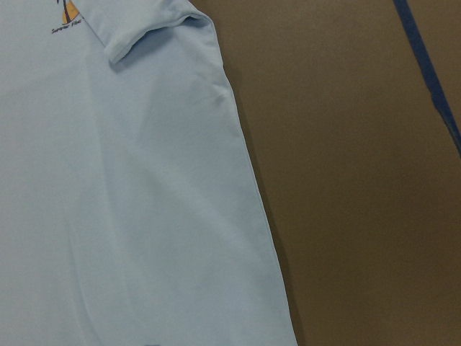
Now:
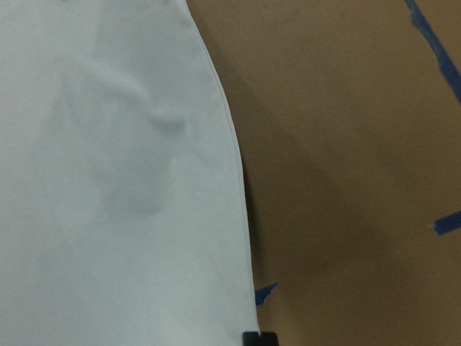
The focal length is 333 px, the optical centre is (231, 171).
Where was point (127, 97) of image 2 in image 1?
[165, 193]
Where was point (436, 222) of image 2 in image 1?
out of view
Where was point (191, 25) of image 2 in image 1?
[239, 133]
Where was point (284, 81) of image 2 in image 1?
[323, 215]
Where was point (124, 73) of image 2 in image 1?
[166, 168]
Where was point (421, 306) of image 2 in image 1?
out of view
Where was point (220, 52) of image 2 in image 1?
[263, 168]
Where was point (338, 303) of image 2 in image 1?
out of view
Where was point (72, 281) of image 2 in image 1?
out of view
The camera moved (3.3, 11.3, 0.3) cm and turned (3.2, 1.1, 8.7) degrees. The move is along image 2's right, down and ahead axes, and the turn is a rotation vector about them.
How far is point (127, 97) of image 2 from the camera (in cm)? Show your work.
In image 1: (165, 193)
Lens distortion: small
Corrected for the turn = (165, 193) rotated by (-3.2, -1.1, -8.7) degrees = (163, 222)
Disparity in y = 222 - 97 = 125 px
Pixels from centre = 222 - 171 = 51 px
Depth = (focal length * move down - pixels from centre * move ahead) / disparity = (333 * 11.3 - 51 * 0.3) / 125 = (3762.9 - 15.3) / 125 = 3747.6 / 125 = 30.0 cm
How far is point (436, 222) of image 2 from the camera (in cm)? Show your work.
In image 1: out of view, so can't triangulate
Depth by eye ~ 23.0 cm
